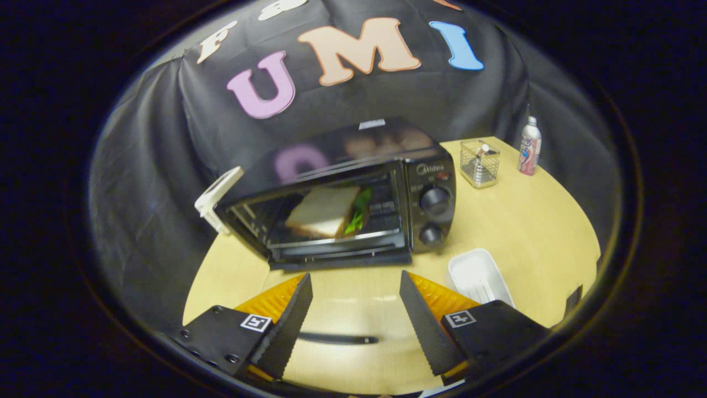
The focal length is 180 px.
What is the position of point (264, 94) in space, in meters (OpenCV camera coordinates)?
(-0.368, -0.508, 0.509)

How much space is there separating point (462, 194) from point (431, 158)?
27.9 centimetres

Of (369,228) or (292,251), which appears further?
(292,251)

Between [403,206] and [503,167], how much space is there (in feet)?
1.576

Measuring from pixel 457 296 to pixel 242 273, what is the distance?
43.8cm

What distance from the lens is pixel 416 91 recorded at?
1.632 feet

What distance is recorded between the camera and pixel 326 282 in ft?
0.950

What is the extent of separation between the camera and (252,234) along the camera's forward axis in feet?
0.898

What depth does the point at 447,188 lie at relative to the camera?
0.191 meters

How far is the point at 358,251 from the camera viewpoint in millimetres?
283

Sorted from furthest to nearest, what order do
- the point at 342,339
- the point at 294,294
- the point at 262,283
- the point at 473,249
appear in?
1. the point at 262,283
2. the point at 473,249
3. the point at 342,339
4. the point at 294,294

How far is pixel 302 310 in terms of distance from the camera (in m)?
0.104

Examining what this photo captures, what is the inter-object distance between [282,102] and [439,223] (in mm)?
705

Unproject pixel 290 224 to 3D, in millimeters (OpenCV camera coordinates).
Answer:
(-106, 32, 272)

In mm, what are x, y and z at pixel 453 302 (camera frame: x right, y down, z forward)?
(58, 67, 85)

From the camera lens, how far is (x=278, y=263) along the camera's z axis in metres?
0.307

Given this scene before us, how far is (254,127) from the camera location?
2.035 ft

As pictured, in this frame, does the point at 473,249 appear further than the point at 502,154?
No

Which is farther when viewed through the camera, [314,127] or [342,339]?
[314,127]

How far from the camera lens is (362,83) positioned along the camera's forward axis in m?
0.487

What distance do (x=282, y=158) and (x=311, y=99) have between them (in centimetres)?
44.6

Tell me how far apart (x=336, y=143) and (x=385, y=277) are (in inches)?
10.01

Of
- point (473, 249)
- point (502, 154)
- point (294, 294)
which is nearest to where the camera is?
point (294, 294)
